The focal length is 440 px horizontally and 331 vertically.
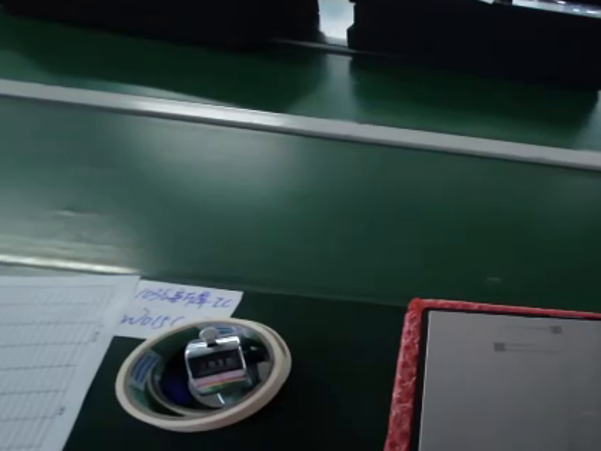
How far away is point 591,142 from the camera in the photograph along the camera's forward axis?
1333 mm

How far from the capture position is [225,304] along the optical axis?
371mm

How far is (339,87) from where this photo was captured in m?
0.999

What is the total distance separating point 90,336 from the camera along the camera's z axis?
36.5 centimetres

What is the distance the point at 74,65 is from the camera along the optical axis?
1.008 m

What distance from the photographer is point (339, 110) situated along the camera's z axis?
0.974 m

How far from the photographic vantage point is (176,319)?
0.367 m

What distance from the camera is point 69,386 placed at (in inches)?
13.03

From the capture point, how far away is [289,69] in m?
1.026
